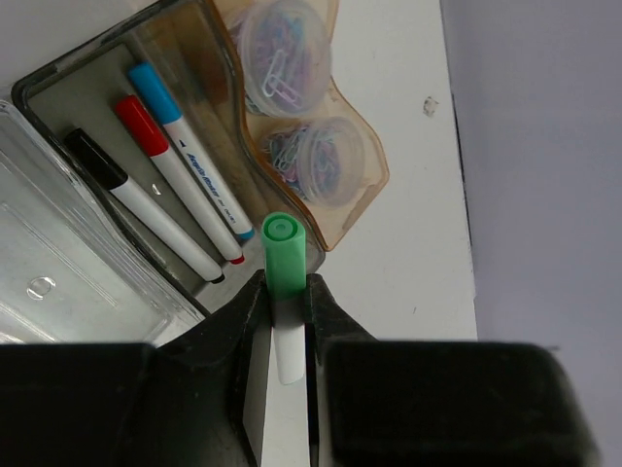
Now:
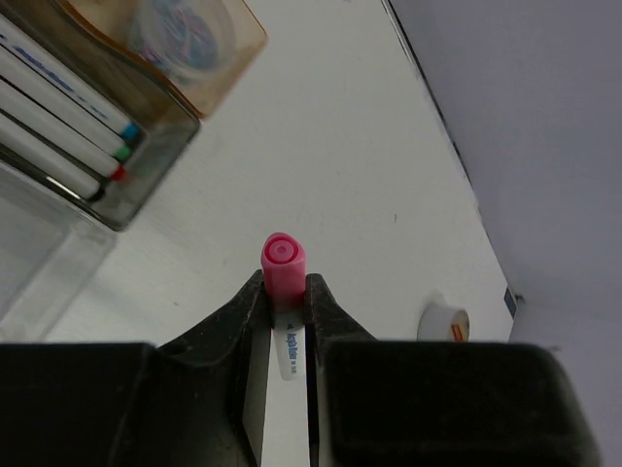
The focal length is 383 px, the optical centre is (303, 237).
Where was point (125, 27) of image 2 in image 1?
[272, 143]
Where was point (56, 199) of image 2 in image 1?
[171, 290]
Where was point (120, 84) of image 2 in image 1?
[256, 196]
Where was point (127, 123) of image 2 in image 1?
[250, 229]
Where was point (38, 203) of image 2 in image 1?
[155, 292]
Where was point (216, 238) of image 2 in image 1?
hidden
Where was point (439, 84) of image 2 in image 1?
[476, 190]
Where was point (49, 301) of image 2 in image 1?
hidden
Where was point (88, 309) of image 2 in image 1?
hidden
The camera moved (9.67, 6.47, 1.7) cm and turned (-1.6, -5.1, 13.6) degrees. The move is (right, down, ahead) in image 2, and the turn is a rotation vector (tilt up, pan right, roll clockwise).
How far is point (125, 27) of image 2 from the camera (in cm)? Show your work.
In image 1: (272, 143)
Lens distortion: small
Without the rotation = (272, 143) rotated by (1.6, 5.1, -13.6) degrees = (283, 138)
Disparity in x = 283 − 125 = 158 px
Pixels from centre = 283 − 303 = -20 px
Depth = (focal length × move right − pixels from centre × move ahead) / disparity = (383 × 9.67 − (-20) × 1.7) / 158 = (3703.61 − (-34)) / 158 = 3737.61 / 158 = 23.7 cm
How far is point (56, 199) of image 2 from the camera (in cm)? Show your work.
In image 1: (171, 290)
Lens distortion: small
Without the rotation = (171, 290) rotated by (1.6, 5.1, -13.6) degrees = (223, 303)
Disparity in x = 223 − 56 = 167 px
Pixels from centre = 223 − 303 = -80 px
Depth = (focal length × move right − pixels from centre × move ahead) / disparity = (383 × 9.67 − (-80) × 1.7) / 167 = (3703.61 − (-136)) / 167 = 3839.61 / 167 = 23.0 cm
